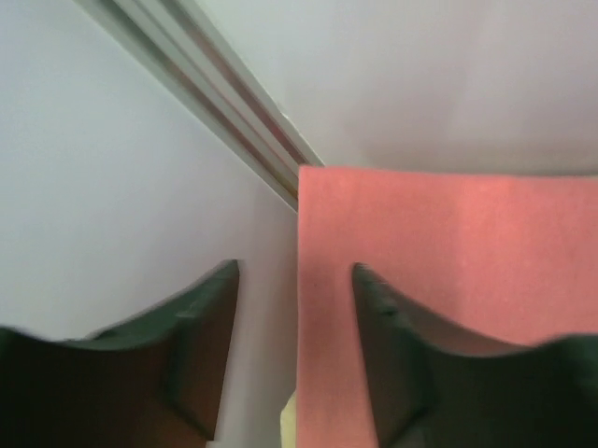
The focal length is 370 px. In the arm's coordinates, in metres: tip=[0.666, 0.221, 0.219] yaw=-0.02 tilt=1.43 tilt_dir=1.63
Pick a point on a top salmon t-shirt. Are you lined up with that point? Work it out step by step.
Top salmon t-shirt: pixel (448, 253)
Spot straight below the gripper: (321, 294)
Error right in the picture ≈ 0.057 m
Error up in the picture ≈ 0.016 m
Picture right, in the arm's axes = (cos(yaw), sin(yaw)) = (cos(-0.02), sin(-0.02)) = (1.000, -0.020)
Picture up, in the arm's axes = (-sin(yaw), cos(yaw)) = (0.020, 1.000)
Move = error right × picture right + error up × picture up = 0.057 × (1.000, -0.020) + 0.016 × (0.020, 1.000) = (0.057, 0.015) m
Goal = tip + move = (0.666, 0.221) + (0.057, 0.015) = (0.723, 0.236) m
Distance to move = √(0.057² + 0.015²) = 0.059 m
Lined up (within 0.02 m)? 0.059 ≥ 0.02, so no
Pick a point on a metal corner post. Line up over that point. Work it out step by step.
Metal corner post: pixel (216, 102)
Spot straight below the gripper: (321, 294)
Error right in the picture ≈ -0.043 m
Error up in the picture ≈ 0.107 m
Picture right, in the arm's axes = (cos(yaw), sin(yaw)) = (cos(-0.02), sin(-0.02)) = (1.000, -0.020)
Picture up, in the arm's axes = (-sin(yaw), cos(yaw)) = (0.020, 1.000)
Move = error right × picture right + error up × picture up = -0.043 × (1.000, -0.020) + 0.107 × (0.020, 1.000) = (-0.041, 0.108) m
Goal = tip + move = (0.666, 0.221) + (-0.041, 0.108) = (0.625, 0.329) m
Distance to move = √((-0.041)² + 0.108²) = 0.116 m
Lined up to begin with (within 0.02 m)? 0.116 ≥ 0.02, so no
